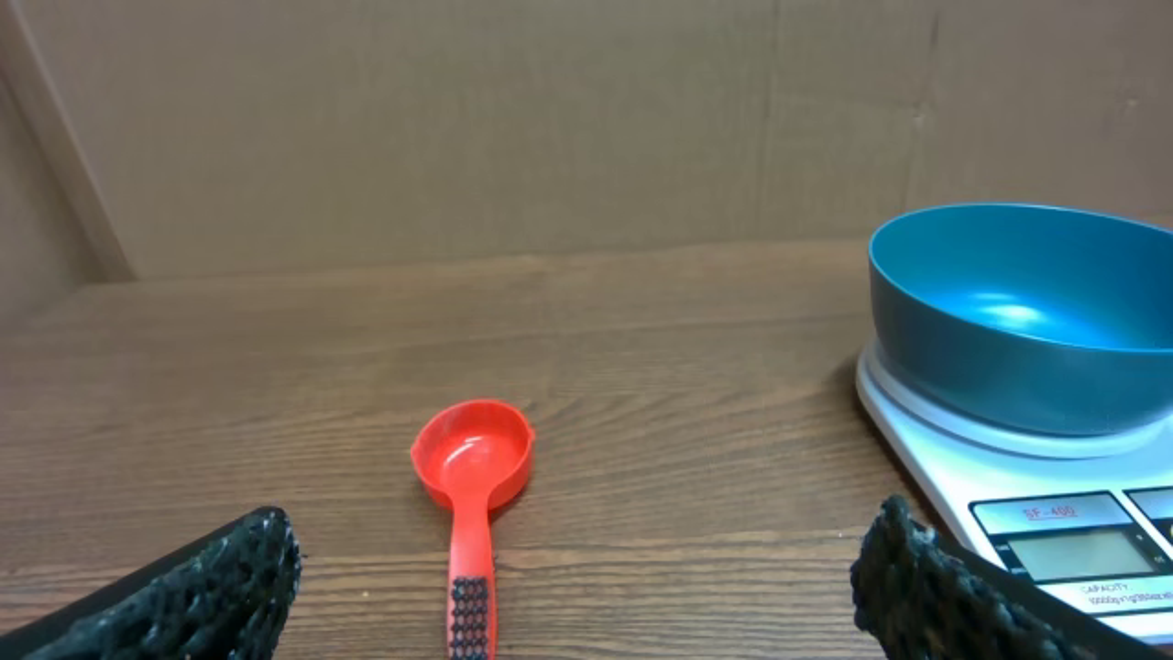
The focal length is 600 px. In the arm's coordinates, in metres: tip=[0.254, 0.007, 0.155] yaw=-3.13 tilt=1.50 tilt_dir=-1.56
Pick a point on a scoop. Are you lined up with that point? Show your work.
Scoop: at (473, 442)
Spot straight below the gripper: below the image
Error right in the image: about -0.073 m
Error up in the image: about 0.197 m
Image right, in the arm's axes = (cos(yaw), sin(yaw)) = (cos(-3.13), sin(-3.13)) = (-1.000, -0.012)
Image up, in the arm's axes = (-sin(yaw), cos(yaw)) = (0.012, -1.000)
Move = error right * image right + error up * image up = -0.073 * (-1.000, -0.012) + 0.197 * (0.012, -1.000) = (0.075, -0.196) m
Target = tip + move = (0.254, 0.007) + (0.075, -0.196) = (0.329, -0.189) m
Distance to move = sqrt(0.075^2 + (-0.196)^2) = 0.210 m
Lined up (within 0.02 m)? 0.210 >= 0.02, so no
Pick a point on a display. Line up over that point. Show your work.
Display: at (1096, 552)
Spot straight below the gripper: below the image
Error right in the image: about 0.210 m
Error up in the image: about 0.105 m
Image right, in the arm's axes = (cos(yaw), sin(yaw)) = (cos(-3.13), sin(-3.13)) = (-1.000, -0.012)
Image up, in the arm's axes = (-sin(yaw), cos(yaw)) = (0.012, -1.000)
Move = error right * image right + error up * image up = 0.210 * (-1.000, -0.012) + 0.105 * (0.012, -1.000) = (-0.209, -0.108) m
Target = tip + move = (0.254, 0.007) + (-0.209, -0.108) = (0.045, -0.101) m
Distance to move = sqrt((-0.209)^2 + (-0.108)^2) = 0.235 m
Lined up before moving (within 0.02 m)? 0.235 >= 0.02, so no
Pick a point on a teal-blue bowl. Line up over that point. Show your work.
Teal-blue bowl: at (1023, 290)
Spot straight below the gripper: below the image
Error right in the image: about 0.268 m
Error up in the image: about 0.266 m
Image right, in the arm's axes = (cos(yaw), sin(yaw)) = (cos(-3.13), sin(-3.13)) = (-1.000, -0.012)
Image up, in the arm's axes = (-sin(yaw), cos(yaw)) = (0.012, -1.000)
Move = error right * image right + error up * image up = 0.268 * (-1.000, -0.012) + 0.266 * (0.012, -1.000) = (-0.265, -0.269) m
Target = tip + move = (0.254, 0.007) + (-0.265, -0.269) = (-0.011, -0.262) m
Distance to move = sqrt((-0.265)^2 + (-0.269)^2) = 0.378 m
Lined up before moving (within 0.02 m)? 0.378 >= 0.02, so no
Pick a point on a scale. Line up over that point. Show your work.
Scale: at (1052, 503)
Spot straight below the gripper: below the image
Error right in the image: about 0.208 m
Error up in the image: about 0.130 m
Image right, in the arm's axes = (cos(yaw), sin(yaw)) = (cos(-3.13), sin(-3.13)) = (-1.000, -0.012)
Image up, in the arm's axes = (-sin(yaw), cos(yaw)) = (0.012, -1.000)
Move = error right * image right + error up * image up = 0.208 * (-1.000, -0.012) + 0.130 * (0.012, -1.000) = (-0.206, -0.132) m
Target = tip + move = (0.254, 0.007) + (-0.206, -0.132) = (0.048, -0.125) m
Distance to move = sqrt((-0.206)^2 + (-0.132)^2) = 0.245 m
Lined up before moving (within 0.02 m)? 0.245 >= 0.02, so no
